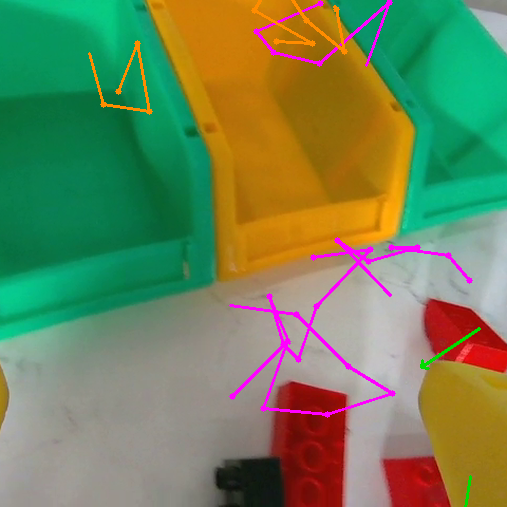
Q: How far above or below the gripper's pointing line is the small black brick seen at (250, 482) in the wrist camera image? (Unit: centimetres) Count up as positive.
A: -9.8
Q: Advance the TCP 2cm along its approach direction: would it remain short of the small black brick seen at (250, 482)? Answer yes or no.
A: yes
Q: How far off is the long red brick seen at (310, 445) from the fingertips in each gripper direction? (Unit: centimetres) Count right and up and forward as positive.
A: (+4.7, -10.4, +5.8)
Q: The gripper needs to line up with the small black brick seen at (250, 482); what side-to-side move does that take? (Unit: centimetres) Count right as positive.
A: +1.6
